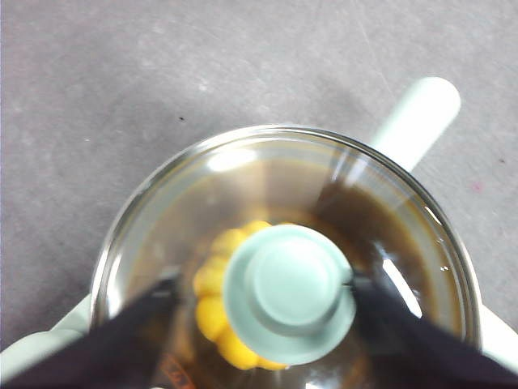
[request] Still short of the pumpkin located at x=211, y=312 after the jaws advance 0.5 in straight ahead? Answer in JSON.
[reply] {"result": true}
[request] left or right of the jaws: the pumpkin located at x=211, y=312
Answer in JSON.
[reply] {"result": "left"}
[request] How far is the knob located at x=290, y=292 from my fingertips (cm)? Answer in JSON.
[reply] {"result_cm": 1.1}
